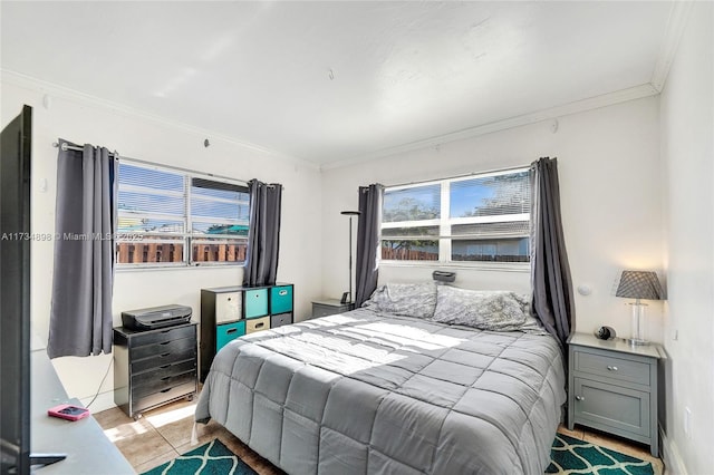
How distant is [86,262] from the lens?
2.62 meters

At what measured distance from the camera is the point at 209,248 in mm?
3607

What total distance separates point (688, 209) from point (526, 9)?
1.38 meters

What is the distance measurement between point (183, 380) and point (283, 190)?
2.44m

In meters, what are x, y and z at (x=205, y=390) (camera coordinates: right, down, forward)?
(-1.10, 1.11, 2.40)

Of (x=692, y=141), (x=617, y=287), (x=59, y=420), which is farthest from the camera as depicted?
(x=617, y=287)

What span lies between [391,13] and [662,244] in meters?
2.58

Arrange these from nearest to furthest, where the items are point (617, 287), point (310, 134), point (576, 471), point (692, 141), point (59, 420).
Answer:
point (59, 420), point (692, 141), point (576, 471), point (617, 287), point (310, 134)

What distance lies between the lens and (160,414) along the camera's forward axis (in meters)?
2.73

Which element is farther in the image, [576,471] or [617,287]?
[617,287]

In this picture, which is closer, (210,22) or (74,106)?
(210,22)

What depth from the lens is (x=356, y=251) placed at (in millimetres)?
4367

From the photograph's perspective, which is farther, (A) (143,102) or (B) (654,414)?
(A) (143,102)

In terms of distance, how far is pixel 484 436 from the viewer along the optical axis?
1335mm

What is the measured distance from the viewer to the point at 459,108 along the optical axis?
2.97 meters

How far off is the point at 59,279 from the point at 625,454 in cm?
426

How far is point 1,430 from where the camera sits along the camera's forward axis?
2.13 ft

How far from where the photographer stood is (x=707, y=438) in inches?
56.2

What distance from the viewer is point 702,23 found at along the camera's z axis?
1.50m

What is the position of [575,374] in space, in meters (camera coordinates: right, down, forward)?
(1.66, 1.04, 2.52)

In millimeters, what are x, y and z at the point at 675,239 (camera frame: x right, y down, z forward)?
(2026, 11, 2102)

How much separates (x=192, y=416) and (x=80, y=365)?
39.2 inches

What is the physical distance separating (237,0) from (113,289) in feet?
8.32
